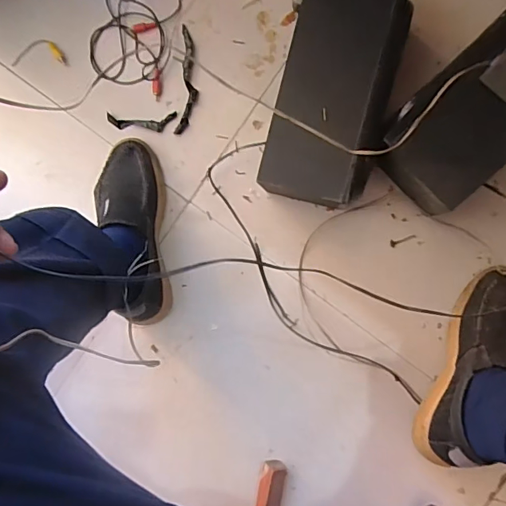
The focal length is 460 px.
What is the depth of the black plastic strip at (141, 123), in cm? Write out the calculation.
Edge pixels: (106, 117), (176, 116)
Physical size: about 10.5 cm
Apparent size = sqrt((176 - 106)^2 + (117 - 116)^2) = 70 px
Distance = focal length * physical size / apparent size = 460 * 10.5 / 70 = 69.0 cm
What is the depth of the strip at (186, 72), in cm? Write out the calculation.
Edge pixels: (187, 28), (179, 135)
Physical size: about 15.8 cm
Apparent size = sqrt((187 - 179)^2 + (135 - 28)^2) = 107 px
Distance = focal length * physical size / apparent size = 460 * 15.8 / 107 = 67.9 cm
